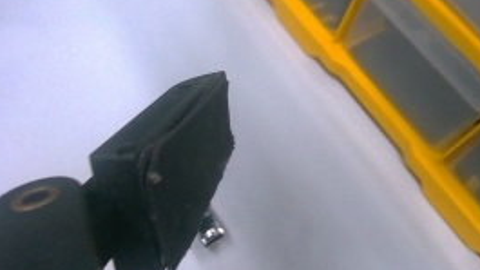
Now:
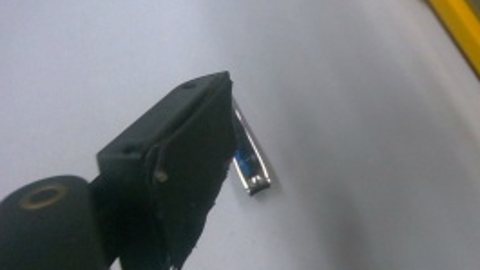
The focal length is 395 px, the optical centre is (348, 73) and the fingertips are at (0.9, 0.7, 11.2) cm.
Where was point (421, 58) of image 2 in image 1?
[337, 122]
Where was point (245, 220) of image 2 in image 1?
out of view
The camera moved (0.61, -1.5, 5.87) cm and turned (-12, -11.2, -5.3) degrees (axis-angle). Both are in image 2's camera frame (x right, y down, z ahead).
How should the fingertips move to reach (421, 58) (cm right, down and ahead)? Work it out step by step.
Same point in image 1: (337, 122)
Lens distortion: small
Corrected for the turn = (337, 122) rotated by (12, 11.2, 5.3) degrees = (414, 41)
Disparity in y = 41 - 58 = -17 px
Pixels from centre = 41 - 73 = -32 px
Depth = (focal length * move down - pixels from centre * move ahead) / disparity = (395 * (-1.5) - (-32) * 5.87) / (-17) = (-592.5 - (-187.84)) / (-17) = -404.66 / (-17) = 23.8 cm
Right of the camera = (x - centre x) * depth / focal length = (421 - 348) * 23.8 / 395 = 4.4 cm
Down from the camera = (y - centre y) * depth / focal length = (58 - 73) * 23.8 / 395 = -0.9 cm
Offset = (right, down, depth) - fingertips = (4.4, -0.9, 23.8) - (0.9, 0.7, 11.2) = (3.5, -1.6, 12.6) cm
Would closing now pinch that exact spot? no
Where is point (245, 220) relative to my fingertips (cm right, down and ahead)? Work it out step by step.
Same point in image 1: out of view, so can't triangulate
Depth ~ 18.5 cm
Right of the camera = (x - centre x) * depth / focal length = (245 - 348) * 18.5 / 395 = -4.8 cm
Down from the camera = (y - centre y) * depth / focal length = (220 - 73) * 18.5 / 395 = 6.9 cm
Offset = (right, down, depth) - fingertips = (-4.8, 6.9, 18.5) - (0.9, 0.7, 11.2) = (-5.7, 6.2, 7.3) cm
Would closing now pinch that exact spot? no
